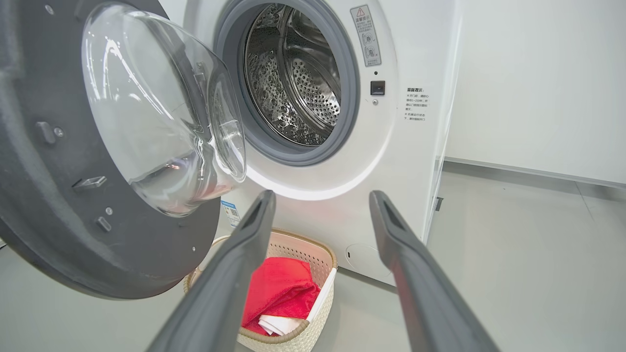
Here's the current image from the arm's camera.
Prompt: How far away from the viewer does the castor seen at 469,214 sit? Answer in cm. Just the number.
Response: No castor visible.

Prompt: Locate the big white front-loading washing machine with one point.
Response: 401,156

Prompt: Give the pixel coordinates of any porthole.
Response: 351,98

